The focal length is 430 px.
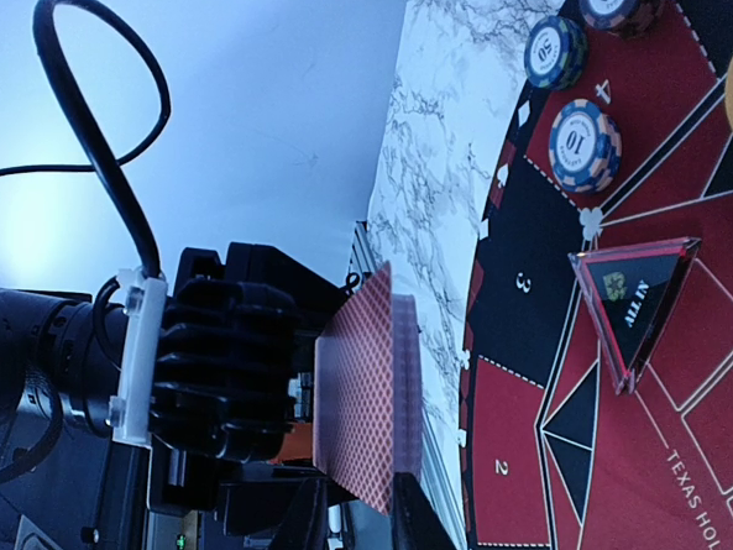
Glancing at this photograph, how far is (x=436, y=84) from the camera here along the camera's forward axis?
0.365 m

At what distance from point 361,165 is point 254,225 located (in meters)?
0.199

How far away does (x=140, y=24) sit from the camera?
17.41 inches

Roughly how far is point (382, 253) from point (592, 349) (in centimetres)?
37.4

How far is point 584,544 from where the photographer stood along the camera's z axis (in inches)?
6.25

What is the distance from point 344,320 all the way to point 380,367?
3.9cm

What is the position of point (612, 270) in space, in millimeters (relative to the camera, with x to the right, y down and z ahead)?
(104, -2, 160)

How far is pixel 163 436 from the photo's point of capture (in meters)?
0.073

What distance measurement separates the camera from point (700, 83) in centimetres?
11.2

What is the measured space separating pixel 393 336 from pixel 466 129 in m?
0.251

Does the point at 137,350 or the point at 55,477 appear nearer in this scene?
the point at 137,350

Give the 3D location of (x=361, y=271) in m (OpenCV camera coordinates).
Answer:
(-0.008, -0.006, 0.653)

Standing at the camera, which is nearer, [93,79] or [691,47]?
[691,47]

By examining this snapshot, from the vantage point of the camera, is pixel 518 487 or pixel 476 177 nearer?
pixel 518 487

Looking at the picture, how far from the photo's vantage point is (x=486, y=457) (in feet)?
0.859

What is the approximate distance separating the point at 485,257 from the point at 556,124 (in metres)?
0.115

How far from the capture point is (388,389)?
10.4cm

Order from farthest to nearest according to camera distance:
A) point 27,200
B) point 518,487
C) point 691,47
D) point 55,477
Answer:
1. point 55,477
2. point 27,200
3. point 518,487
4. point 691,47

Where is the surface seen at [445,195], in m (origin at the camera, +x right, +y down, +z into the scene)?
(0.067, -0.066, 0.351)

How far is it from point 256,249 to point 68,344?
85mm

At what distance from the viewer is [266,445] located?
7.2 cm

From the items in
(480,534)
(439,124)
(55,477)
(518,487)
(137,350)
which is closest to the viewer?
(137,350)

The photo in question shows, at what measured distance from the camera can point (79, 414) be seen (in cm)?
13.5
